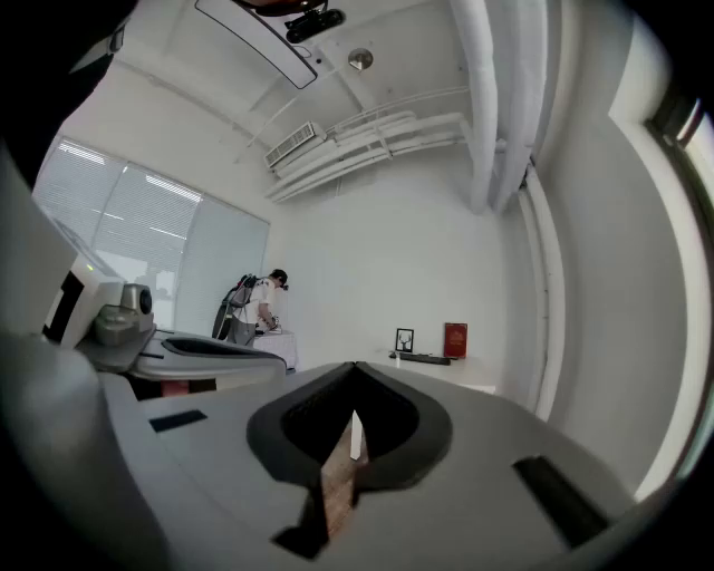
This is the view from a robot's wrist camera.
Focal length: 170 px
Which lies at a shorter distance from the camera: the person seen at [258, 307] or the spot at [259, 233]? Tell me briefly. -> The person seen at [258, 307].
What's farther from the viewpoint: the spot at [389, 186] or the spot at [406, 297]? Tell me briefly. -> Farther: the spot at [389, 186]
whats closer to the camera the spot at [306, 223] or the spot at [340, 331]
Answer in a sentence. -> The spot at [340, 331] is the nearer one.
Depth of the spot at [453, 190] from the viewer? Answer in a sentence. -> It's about 1.39 metres away.
